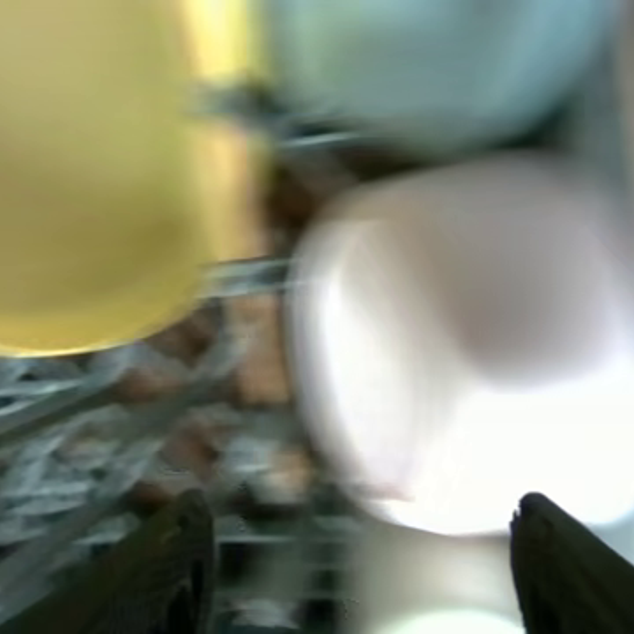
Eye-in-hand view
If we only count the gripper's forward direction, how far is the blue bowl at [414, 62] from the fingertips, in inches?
approx. 7.1 inches
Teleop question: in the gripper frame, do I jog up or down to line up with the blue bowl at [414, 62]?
up
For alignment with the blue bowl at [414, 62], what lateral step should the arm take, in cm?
2.1 centimetres to the right
